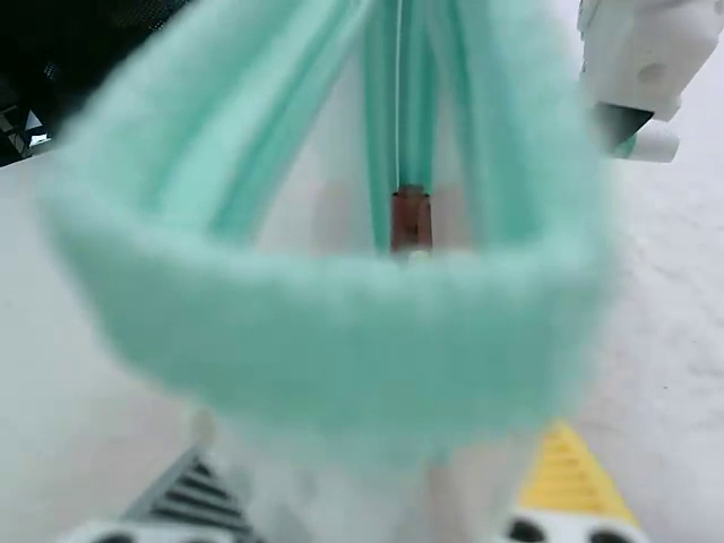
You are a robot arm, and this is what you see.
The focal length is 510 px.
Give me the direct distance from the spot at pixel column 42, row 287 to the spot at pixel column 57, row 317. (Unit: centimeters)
3.1 centimeters.
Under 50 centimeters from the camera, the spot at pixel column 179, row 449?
Yes.
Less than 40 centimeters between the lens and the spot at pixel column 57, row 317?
Yes.
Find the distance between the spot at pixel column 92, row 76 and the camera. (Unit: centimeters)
54.0 centimeters.
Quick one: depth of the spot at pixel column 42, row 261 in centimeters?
34.1 centimeters.
